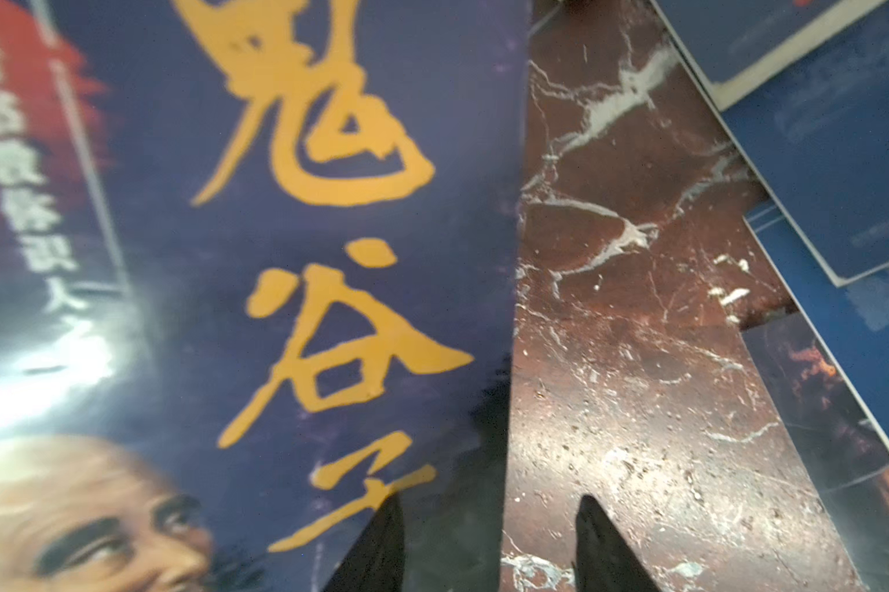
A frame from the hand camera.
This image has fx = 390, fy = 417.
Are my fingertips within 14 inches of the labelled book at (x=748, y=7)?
yes
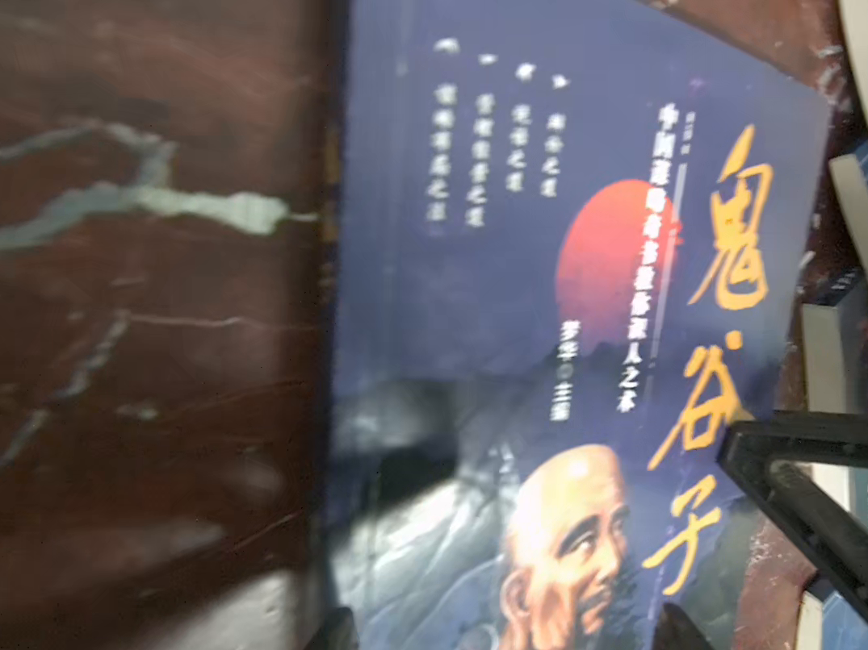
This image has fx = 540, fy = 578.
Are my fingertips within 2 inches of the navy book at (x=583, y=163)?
no
